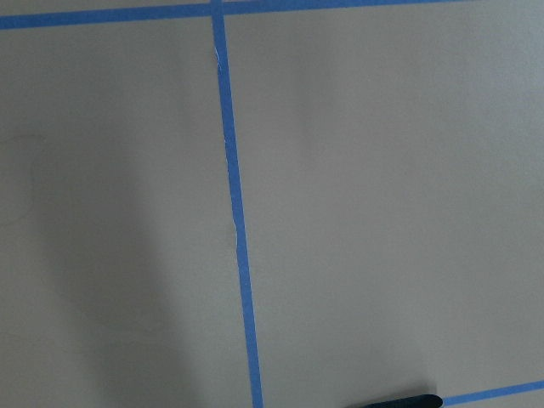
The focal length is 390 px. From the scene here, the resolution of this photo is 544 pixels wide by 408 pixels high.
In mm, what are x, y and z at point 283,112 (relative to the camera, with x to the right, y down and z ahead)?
(10, -80, 347)

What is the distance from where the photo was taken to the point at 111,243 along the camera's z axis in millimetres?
348

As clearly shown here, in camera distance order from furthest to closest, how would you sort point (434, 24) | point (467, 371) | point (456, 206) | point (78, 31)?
1. point (467, 371)
2. point (456, 206)
3. point (434, 24)
4. point (78, 31)

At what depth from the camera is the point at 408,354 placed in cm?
40.1

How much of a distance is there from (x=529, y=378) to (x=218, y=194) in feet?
1.282

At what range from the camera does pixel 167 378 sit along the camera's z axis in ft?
1.232

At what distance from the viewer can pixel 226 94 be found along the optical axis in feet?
1.111

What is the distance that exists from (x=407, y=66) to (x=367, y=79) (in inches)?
1.52

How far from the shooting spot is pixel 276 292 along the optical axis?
1.227ft

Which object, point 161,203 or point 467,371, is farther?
point 467,371

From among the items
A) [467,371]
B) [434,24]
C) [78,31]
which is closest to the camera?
[78,31]

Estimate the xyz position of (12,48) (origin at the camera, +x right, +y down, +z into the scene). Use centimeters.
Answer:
(-20.9, -12.4, 31.3)

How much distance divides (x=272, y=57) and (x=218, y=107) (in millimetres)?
63

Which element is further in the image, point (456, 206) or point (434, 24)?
point (456, 206)

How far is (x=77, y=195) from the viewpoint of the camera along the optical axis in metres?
0.338

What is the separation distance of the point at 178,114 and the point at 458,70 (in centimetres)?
25.6

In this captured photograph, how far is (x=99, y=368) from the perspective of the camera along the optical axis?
36.6 centimetres

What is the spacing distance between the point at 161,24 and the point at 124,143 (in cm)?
10.4

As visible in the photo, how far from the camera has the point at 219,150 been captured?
346 millimetres

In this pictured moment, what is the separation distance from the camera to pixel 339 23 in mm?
340

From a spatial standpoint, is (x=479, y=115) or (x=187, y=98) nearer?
(x=187, y=98)

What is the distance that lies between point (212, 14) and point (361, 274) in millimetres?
269

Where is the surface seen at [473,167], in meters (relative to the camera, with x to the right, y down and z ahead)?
(0.193, -0.034, 0.376)
